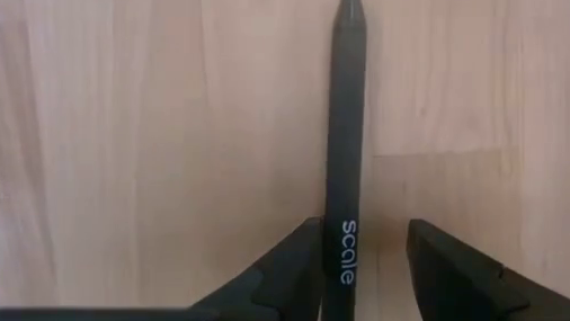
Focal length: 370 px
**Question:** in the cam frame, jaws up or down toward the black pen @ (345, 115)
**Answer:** up

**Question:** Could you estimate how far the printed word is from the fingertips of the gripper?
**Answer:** 1.6 cm

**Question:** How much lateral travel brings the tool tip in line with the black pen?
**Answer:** 0.6 cm left

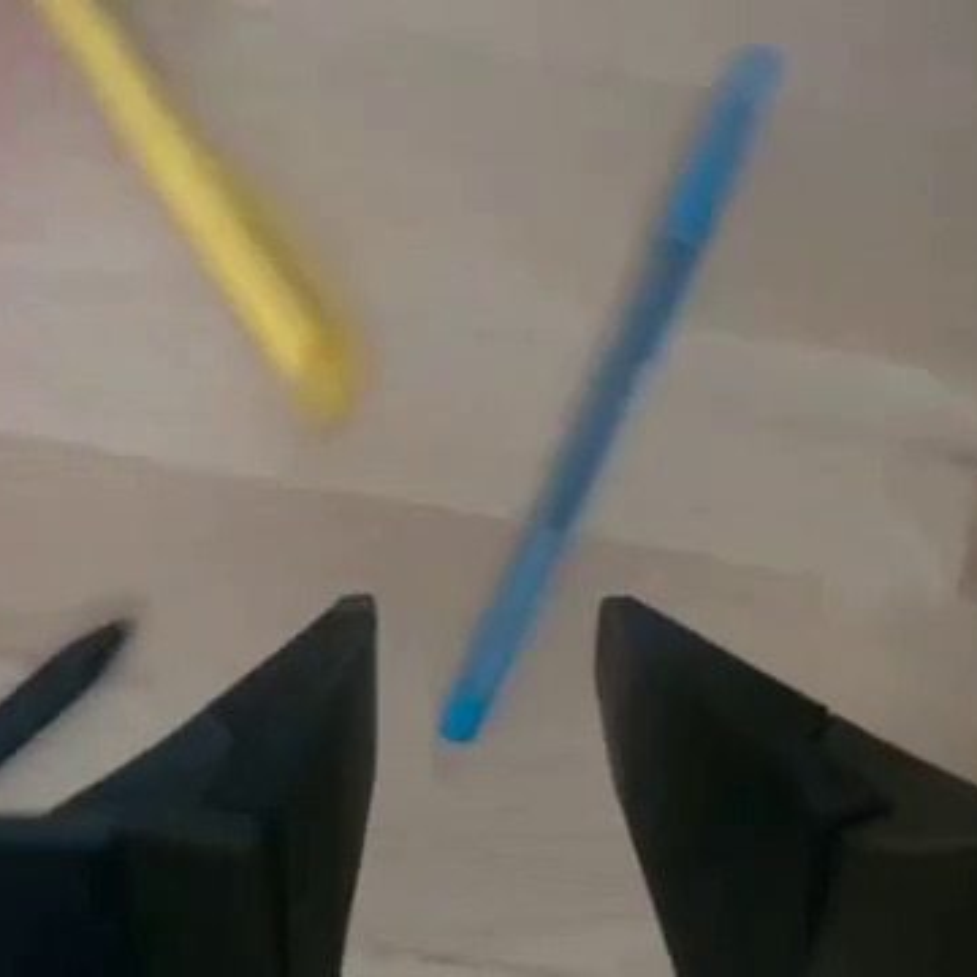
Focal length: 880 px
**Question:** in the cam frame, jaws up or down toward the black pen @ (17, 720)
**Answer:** down

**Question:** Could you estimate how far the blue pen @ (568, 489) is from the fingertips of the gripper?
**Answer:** 7.7 cm

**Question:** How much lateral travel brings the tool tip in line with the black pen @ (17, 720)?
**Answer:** 9.2 cm left

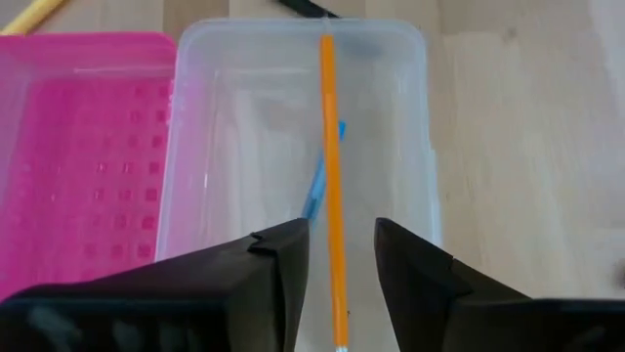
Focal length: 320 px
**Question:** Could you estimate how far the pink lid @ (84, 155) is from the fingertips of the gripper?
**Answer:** 18.5 cm

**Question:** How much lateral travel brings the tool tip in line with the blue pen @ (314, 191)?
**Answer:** 1.1 cm left

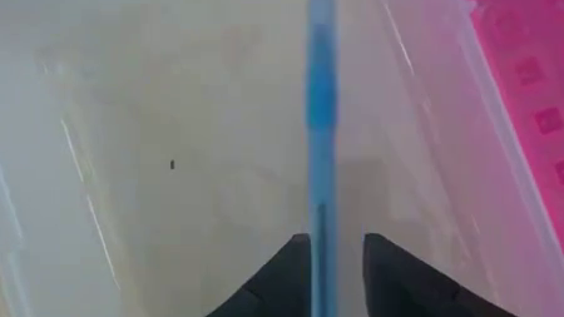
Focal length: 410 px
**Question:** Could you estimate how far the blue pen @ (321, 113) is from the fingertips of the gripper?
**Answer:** 5.0 cm

